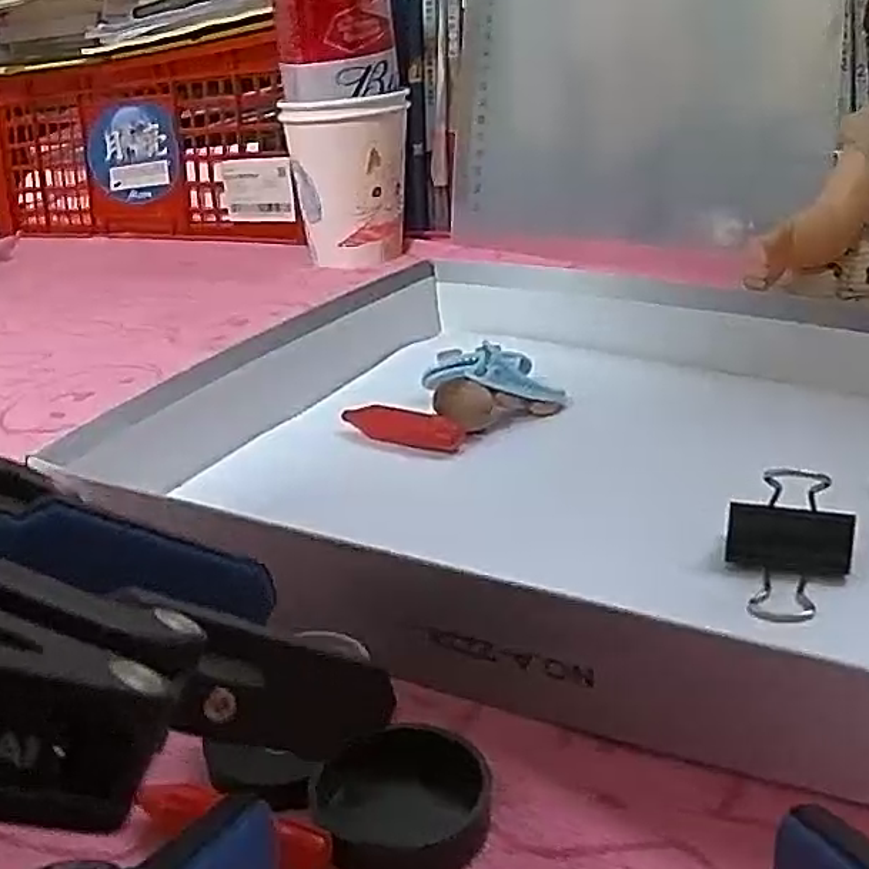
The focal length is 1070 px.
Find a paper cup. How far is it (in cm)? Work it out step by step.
Position in the image: (350, 149)
Edges: (296, 190), (404, 176)
Apparent size = √((404 - 296)² + (190 - 176)²) = 109 px
True size ≈ 6.2 cm
Distance = focal length × true size / apparent size = 1070 × 6.2 / 109 = 60.9 cm
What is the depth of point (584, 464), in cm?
33.4
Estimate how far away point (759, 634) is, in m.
0.25
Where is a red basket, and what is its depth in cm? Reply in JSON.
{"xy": [120, 143], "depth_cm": 70.5}
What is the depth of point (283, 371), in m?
0.37
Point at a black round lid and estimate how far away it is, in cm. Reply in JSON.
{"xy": [398, 806], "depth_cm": 19.5}
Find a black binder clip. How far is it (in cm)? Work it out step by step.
Position in the image: (778, 542)
Edges: (725, 539), (852, 553)
Apparent size = √((852 - 725)² + (553 - 539)²) = 128 px
True size ≈ 3.3 cm
Distance = focal length × true size / apparent size = 1070 × 3.3 / 128 = 27.6 cm
